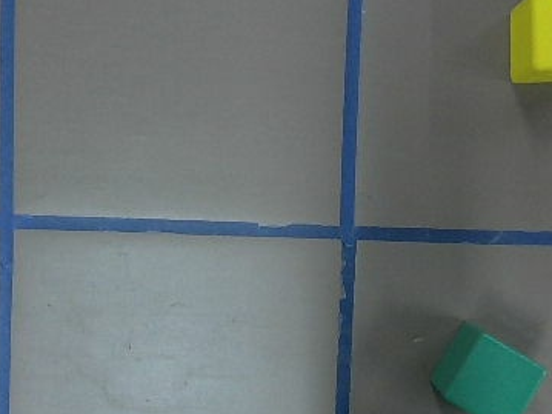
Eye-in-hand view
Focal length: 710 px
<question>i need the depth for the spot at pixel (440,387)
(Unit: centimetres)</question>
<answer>Roughly 45.7 centimetres.</answer>
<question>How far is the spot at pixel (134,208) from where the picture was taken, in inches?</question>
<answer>Roughly 19.5 inches.</answer>
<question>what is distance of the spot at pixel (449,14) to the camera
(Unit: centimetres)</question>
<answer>Roughly 49.1 centimetres.</answer>
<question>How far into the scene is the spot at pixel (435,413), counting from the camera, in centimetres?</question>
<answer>Roughly 49.6 centimetres.</answer>
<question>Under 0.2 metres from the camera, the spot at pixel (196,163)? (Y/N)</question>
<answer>N.</answer>
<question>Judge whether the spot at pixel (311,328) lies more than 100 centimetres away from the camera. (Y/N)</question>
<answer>N.</answer>
